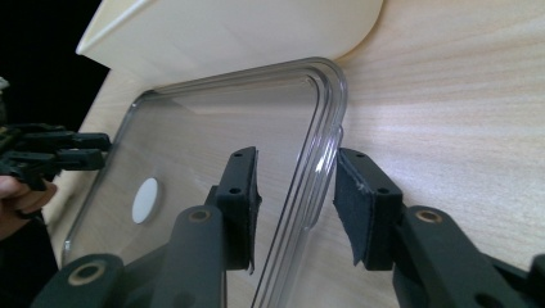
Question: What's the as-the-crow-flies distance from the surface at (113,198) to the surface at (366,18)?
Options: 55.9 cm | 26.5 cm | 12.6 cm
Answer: 26.5 cm

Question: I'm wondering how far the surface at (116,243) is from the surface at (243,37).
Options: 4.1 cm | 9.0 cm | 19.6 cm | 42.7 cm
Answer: 19.6 cm

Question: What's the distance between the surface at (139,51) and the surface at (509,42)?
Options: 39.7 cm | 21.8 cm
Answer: 21.8 cm

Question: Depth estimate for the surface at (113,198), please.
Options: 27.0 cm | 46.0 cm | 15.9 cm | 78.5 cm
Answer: 27.0 cm

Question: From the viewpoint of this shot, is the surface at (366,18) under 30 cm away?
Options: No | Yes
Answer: Yes

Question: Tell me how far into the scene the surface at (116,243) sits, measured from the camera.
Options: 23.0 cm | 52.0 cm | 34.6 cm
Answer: 23.0 cm

